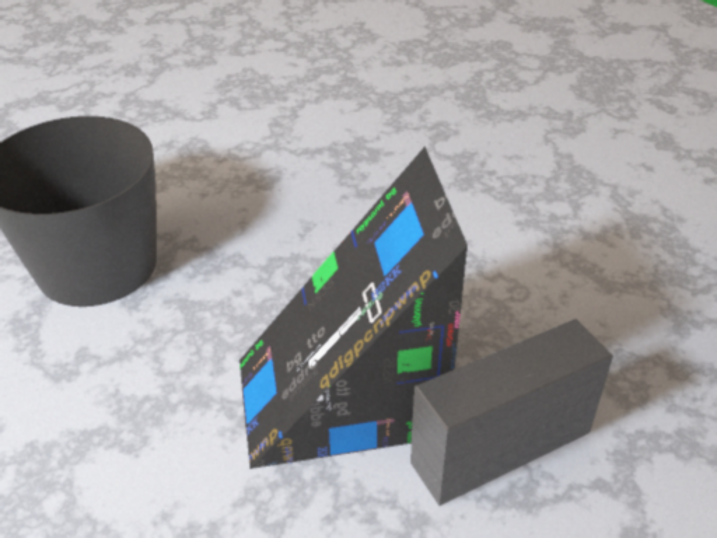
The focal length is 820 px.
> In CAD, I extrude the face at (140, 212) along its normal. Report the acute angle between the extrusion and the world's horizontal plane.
8 degrees
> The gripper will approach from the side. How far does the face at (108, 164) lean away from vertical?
8 degrees
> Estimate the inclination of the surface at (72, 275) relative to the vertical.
9 degrees
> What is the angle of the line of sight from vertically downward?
48 degrees
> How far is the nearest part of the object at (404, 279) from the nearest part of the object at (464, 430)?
5 millimetres
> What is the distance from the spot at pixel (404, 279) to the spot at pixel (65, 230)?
221 millimetres
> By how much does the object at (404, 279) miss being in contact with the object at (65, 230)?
99 millimetres
